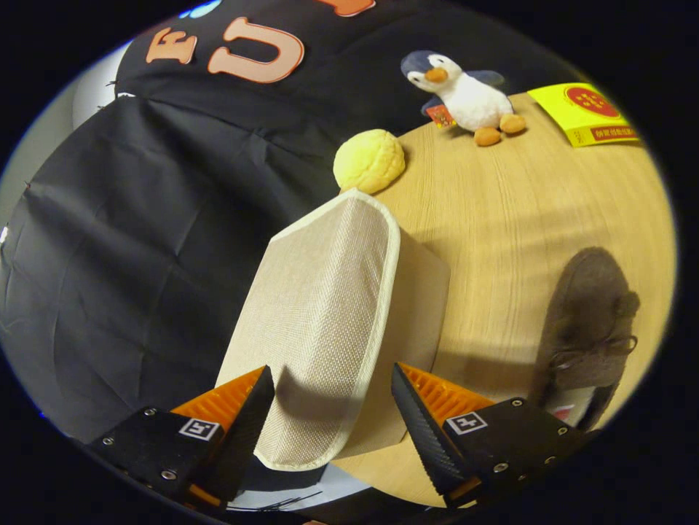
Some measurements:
Operator: Roughly how far is the wooden table at (513, 211) from the point at (429, 257) in the actual scene, in meters?
Robot: 0.147m
Operator: Distance of the wooden table at (513, 211) from the lens, in meters?
Robot: 0.255m
Operator: Along the viewing direction, how far away is the point at (528, 220), in meters?
Robot: 0.234m
Operator: What's the extra depth of the point at (275, 230) beyond the point at (137, 263), in meters?
Robot: 0.367m
Operator: How far does the point at (218, 354) lie from the point of view of this shot, in meters?
Robot: 0.623m
Operator: how far the point at (528, 220) from the point at (329, 132)
Answer in meters.
Robot: 0.805m
